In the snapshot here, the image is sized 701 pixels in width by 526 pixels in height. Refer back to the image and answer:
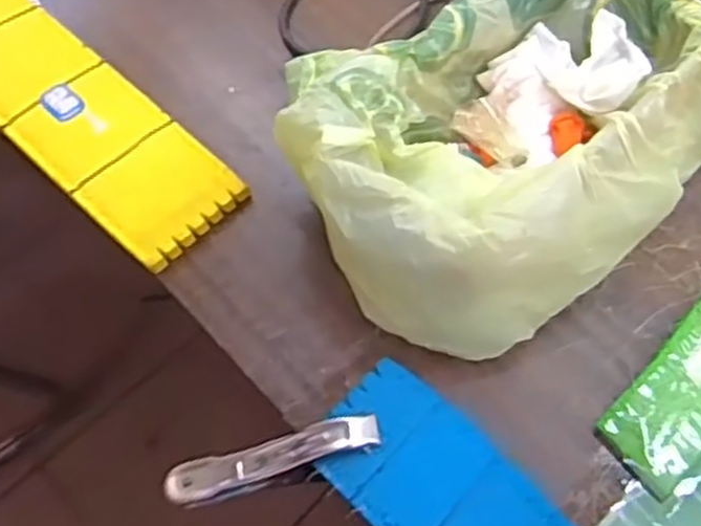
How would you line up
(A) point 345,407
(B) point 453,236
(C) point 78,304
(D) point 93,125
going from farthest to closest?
(C) point 78,304, (D) point 93,125, (A) point 345,407, (B) point 453,236

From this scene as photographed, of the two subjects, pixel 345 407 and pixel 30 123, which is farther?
pixel 30 123

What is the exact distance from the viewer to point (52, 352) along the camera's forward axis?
1.158 metres

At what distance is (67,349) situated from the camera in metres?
1.157

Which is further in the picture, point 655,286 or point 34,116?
point 34,116

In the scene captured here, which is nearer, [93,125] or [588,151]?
[588,151]

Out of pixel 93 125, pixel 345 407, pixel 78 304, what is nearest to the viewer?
pixel 345 407

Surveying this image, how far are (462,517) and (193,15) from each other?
0.434 meters

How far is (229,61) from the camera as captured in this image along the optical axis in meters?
0.613

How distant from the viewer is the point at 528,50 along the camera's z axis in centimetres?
50.9

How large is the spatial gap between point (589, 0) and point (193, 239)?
1.011 feet

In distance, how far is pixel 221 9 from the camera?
64.1 cm

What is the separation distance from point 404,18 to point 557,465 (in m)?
0.350

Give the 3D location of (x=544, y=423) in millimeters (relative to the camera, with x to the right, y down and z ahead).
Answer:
(116, 93, 468)

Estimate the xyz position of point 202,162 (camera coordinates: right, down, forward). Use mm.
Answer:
(-95, -71, 564)

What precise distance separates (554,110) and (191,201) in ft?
0.808

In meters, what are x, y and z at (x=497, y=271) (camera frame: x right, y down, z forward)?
(0.080, 0.004, 0.422)

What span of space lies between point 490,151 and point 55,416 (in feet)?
2.768

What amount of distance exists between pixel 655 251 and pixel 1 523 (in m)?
0.973

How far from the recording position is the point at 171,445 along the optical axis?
3.816 feet

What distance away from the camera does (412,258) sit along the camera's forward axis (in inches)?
16.79

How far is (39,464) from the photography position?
3.874 feet

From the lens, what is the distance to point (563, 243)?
0.431 meters
